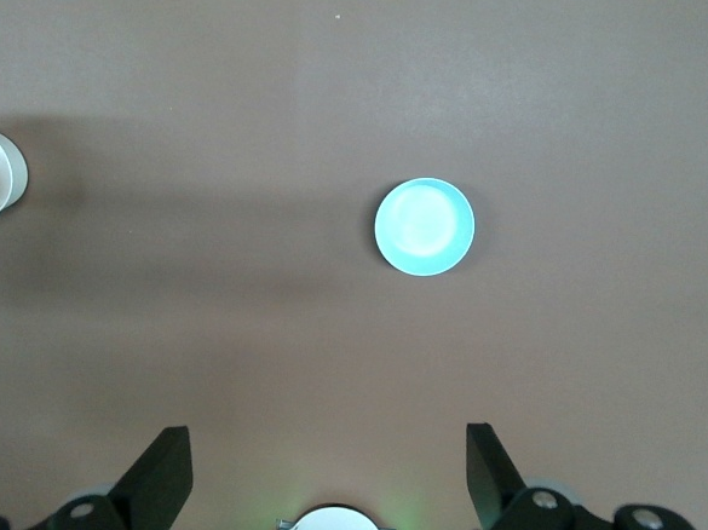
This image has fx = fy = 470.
Which lies at a shorter distance from the camera: the point at column 61, row 321 or the point at column 592, row 79?
The point at column 592, row 79.
How far back from the lens is the blue bowl? Report lengths in meters. Round it.
0.60 m.
